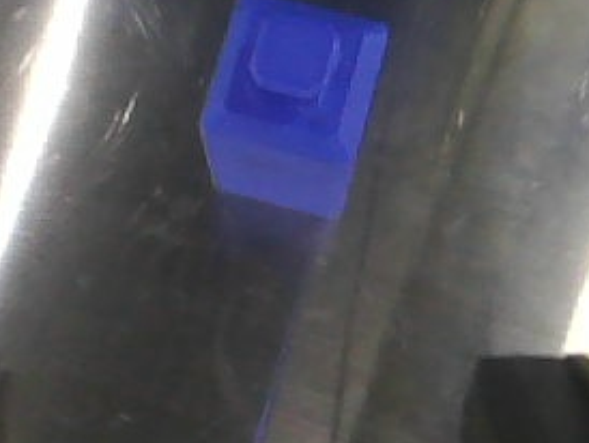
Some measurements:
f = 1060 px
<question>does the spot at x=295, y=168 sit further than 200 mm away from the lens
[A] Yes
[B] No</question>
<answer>A</answer>
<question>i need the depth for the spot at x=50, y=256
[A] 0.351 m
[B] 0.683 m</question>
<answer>A</answer>
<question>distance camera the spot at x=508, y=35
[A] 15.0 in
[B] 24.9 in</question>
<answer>A</answer>
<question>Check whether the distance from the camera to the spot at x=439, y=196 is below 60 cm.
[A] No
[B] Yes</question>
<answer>B</answer>
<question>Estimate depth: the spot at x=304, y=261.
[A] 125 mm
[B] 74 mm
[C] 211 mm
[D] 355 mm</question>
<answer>D</answer>
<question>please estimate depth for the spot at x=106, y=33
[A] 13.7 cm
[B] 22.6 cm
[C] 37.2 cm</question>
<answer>C</answer>
